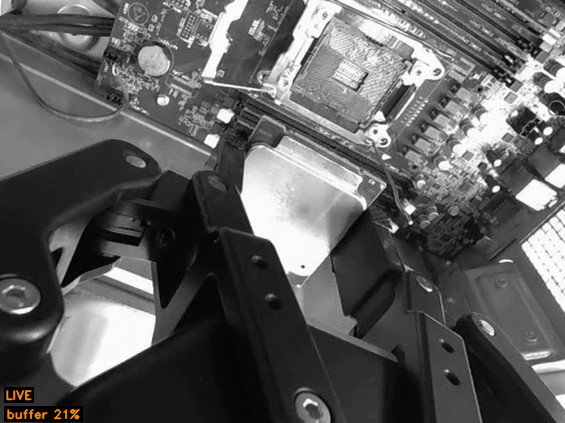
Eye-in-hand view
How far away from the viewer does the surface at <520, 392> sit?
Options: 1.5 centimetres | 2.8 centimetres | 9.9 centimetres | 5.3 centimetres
9.9 centimetres
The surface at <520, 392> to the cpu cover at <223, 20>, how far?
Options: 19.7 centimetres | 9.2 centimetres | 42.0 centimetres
19.7 centimetres
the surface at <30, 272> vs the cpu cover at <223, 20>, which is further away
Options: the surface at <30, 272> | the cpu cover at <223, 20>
the cpu cover at <223, 20>
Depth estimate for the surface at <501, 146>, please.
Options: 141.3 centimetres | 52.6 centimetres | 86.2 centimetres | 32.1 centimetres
32.1 centimetres
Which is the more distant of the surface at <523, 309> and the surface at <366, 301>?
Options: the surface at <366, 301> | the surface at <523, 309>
the surface at <523, 309>
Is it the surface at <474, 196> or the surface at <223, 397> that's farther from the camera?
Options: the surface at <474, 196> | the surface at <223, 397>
the surface at <474, 196>
